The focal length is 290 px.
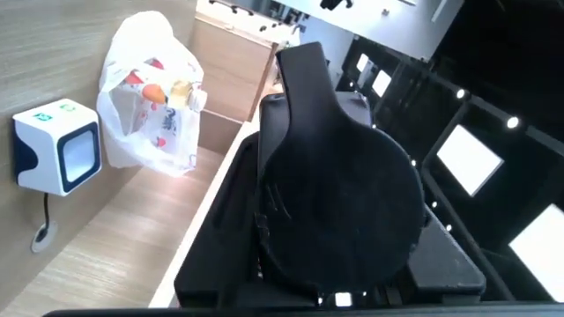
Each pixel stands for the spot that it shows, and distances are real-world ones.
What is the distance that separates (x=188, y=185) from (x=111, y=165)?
22.9 centimetres

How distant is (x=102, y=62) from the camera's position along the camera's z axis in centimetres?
49.8

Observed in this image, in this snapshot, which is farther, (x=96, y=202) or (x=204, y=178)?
(x=204, y=178)

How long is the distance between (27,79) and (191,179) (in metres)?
0.547

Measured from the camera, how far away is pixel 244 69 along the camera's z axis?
92.9 centimetres

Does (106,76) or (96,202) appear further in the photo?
(96,202)

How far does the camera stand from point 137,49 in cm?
49.0

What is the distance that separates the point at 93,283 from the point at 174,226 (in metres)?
0.205

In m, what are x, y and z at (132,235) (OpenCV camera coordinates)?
(-0.336, 0.176, 0.649)

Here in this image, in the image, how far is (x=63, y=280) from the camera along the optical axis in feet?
1.711

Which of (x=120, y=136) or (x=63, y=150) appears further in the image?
(x=120, y=136)

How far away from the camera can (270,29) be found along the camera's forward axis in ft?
3.386

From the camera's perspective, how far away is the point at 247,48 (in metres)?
0.904

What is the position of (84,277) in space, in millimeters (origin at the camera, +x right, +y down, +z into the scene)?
(-369, 226, 536)

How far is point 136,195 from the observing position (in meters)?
0.751

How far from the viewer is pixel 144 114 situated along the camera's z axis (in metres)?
0.691

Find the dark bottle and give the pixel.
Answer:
(335, 194)

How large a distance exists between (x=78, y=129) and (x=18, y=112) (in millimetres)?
66
